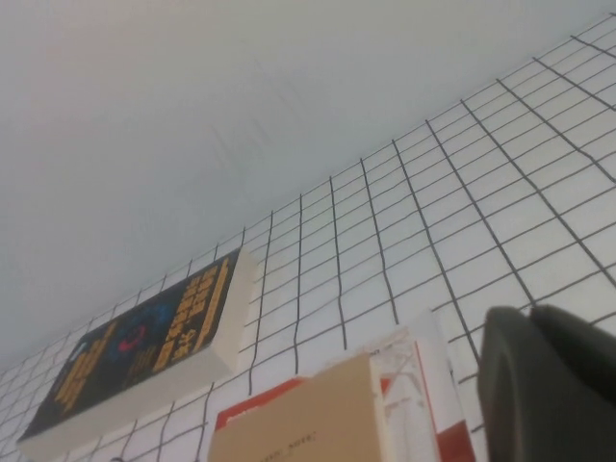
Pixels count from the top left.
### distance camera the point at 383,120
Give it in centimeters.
The camera is 73 cm from the point at 383,120.

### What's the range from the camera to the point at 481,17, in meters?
I'd estimate 0.67 m.

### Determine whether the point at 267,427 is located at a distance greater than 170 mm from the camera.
yes

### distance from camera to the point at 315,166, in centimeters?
Roughly 76 cm from the viewpoint.

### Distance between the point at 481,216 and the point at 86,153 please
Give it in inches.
Somewhere around 20 in.

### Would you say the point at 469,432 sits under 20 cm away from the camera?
no

